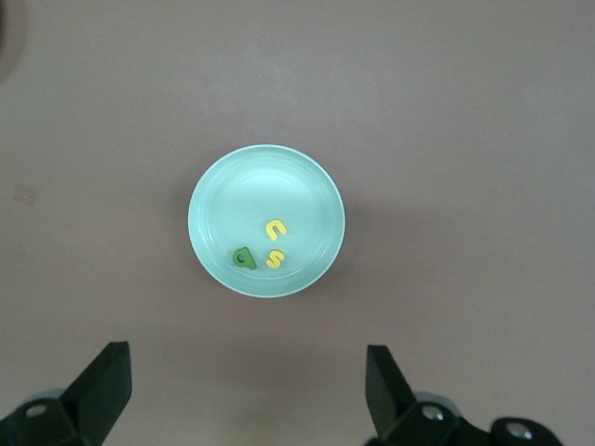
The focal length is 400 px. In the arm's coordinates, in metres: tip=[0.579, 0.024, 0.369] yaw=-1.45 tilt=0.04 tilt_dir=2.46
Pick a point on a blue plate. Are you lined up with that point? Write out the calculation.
Blue plate: at (266, 210)
Going straight down, the gripper lands at: (276, 213)
Gap right in the picture ≈ -0.014 m
Gap up in the picture ≈ 0.005 m
Picture right, in the arm's axes = (cos(yaw), sin(yaw)) = (cos(-1.45), sin(-1.45)) = (0.121, -0.993)
Picture up, in the arm's axes = (-sin(yaw), cos(yaw)) = (0.993, 0.121)
Move = gap right · picture right + gap up · picture up = -0.014 · (0.121, -0.993) + 0.005 · (0.993, 0.121) = (0.003, 0.015) m
Goal = tip + move = (0.579, 0.024) + (0.003, 0.015) = (0.582, 0.039) m
Distance to move = √(0.003² + 0.015²) = 0.015 m
Lined up (within 0.02 m)? 0.015 < 0.02, so yes
